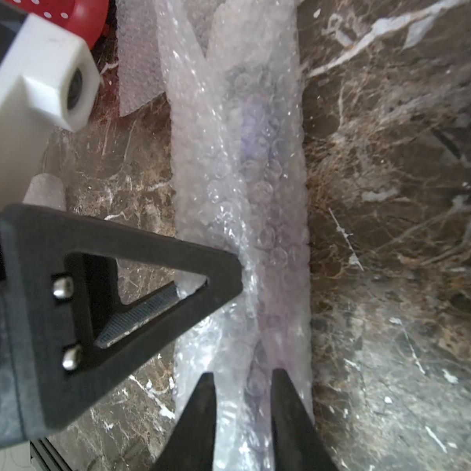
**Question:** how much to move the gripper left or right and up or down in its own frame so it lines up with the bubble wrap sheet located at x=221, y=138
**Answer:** Left: 10 mm, up: 71 mm

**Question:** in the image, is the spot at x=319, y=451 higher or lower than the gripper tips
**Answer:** Lower

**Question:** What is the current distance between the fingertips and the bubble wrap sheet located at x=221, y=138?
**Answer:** Approx. 93 mm

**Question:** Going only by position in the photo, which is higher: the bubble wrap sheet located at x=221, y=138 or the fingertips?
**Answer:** The bubble wrap sheet located at x=221, y=138

